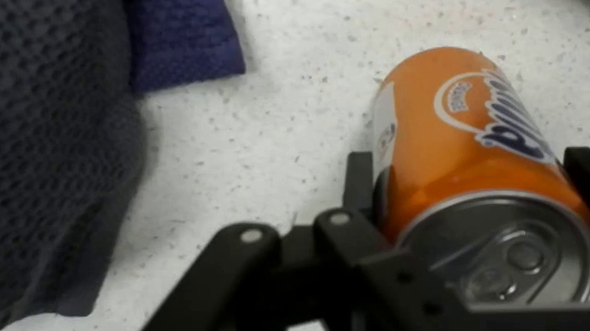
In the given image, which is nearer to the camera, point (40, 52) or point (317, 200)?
point (40, 52)

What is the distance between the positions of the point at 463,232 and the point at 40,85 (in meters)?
0.12

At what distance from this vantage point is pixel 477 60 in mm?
192

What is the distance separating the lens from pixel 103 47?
0.19 meters

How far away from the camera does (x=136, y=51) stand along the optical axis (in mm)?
215

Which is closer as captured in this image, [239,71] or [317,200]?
[239,71]

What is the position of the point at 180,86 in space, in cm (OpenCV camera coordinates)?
(-4.5, -3.2, 23.1)

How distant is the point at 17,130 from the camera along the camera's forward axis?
0.17 m

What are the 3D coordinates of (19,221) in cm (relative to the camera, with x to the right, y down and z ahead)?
(-8.1, 1.6, 18.0)

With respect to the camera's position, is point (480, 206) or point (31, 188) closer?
point (480, 206)

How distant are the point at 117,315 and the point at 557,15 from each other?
0.810 ft

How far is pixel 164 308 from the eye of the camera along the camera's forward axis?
0.328 ft

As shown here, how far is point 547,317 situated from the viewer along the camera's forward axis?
8.9 centimetres

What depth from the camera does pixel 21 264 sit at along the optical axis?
189 mm

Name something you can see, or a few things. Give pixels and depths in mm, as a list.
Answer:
- can (454, 136): 145 mm

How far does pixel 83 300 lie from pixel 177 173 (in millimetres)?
84

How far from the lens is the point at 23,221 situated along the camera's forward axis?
18.1 centimetres

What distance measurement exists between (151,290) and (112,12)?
0.15 m
